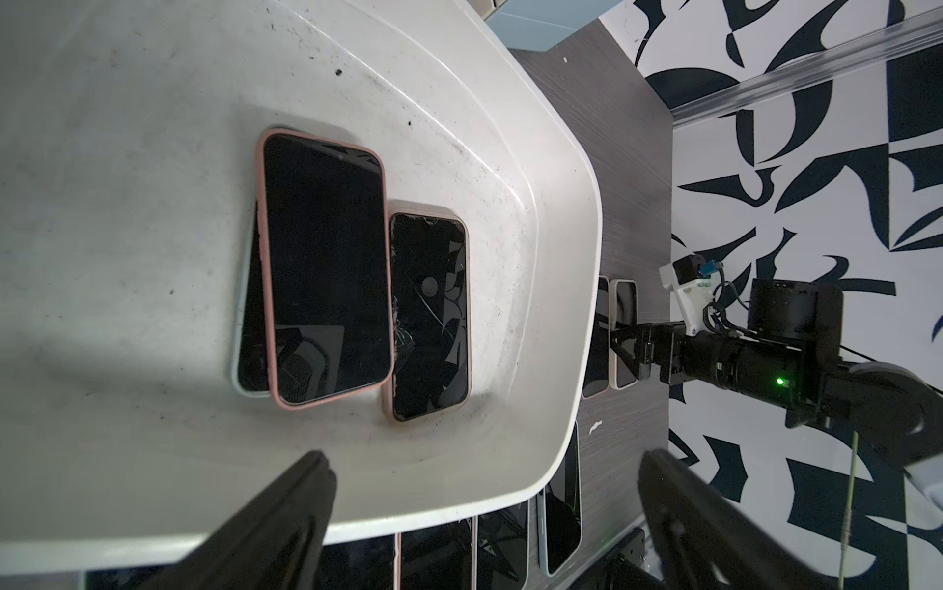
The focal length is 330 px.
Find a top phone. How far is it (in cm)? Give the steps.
Location: (322, 197)
Edges: (262, 270), (388, 262)
Span in pixels = sqrt((388 - 262)^2 + (270 - 262)^2) = 126 px
Physical span ≈ 7.3 cm
Depth = focal length * physical span / span in pixels = 330 * 7.3 / 126 = 19.1 cm
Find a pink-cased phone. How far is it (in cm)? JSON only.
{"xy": [276, 130], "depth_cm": 18.3}
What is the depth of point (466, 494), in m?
0.209
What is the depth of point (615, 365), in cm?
48.3
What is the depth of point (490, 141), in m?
0.295
